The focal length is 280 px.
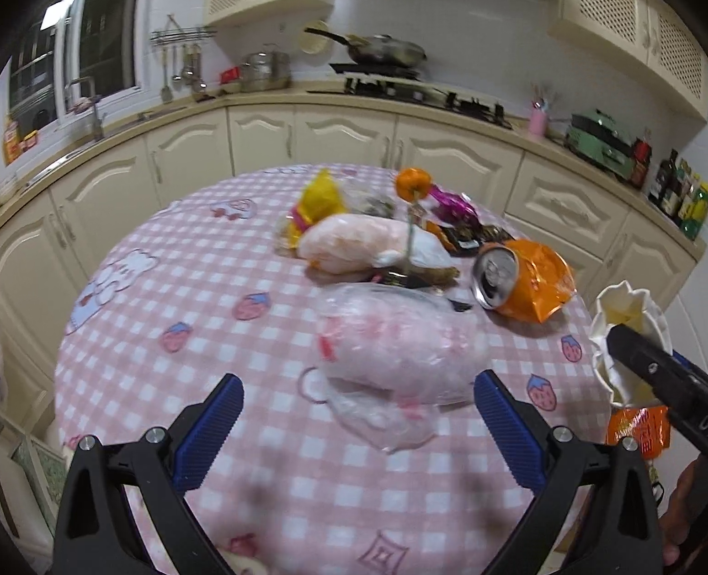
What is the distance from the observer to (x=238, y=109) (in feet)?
3.247

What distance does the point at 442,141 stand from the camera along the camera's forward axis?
751 mm

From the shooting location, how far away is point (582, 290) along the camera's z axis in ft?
2.506

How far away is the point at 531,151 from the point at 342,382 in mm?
828

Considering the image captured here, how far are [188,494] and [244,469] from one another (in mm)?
40

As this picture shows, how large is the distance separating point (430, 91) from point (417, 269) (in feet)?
3.523

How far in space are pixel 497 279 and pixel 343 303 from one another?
132mm

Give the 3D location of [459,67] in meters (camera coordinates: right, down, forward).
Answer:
(0.481, -1.024, 0.937)

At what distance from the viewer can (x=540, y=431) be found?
2.53 inches

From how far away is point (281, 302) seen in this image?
0.708 feet

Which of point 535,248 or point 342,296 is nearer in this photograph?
point 342,296

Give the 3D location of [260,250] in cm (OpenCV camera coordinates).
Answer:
(-9.1, -3.7, 26.4)

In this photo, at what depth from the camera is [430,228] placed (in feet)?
0.890

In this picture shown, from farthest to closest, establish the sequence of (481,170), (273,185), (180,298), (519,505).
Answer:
(481,170) → (273,185) → (180,298) → (519,505)

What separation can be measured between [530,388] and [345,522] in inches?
6.05

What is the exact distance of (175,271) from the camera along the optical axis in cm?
23.5

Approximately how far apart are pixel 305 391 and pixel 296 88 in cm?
153.7

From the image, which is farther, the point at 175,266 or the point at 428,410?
the point at 175,266

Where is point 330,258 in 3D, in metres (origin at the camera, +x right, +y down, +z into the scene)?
(-0.018, -0.023, 0.219)

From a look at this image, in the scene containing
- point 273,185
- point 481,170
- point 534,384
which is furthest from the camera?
point 481,170

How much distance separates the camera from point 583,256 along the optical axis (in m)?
0.703

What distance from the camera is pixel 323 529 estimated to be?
10.2 centimetres

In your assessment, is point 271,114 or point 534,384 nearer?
point 534,384
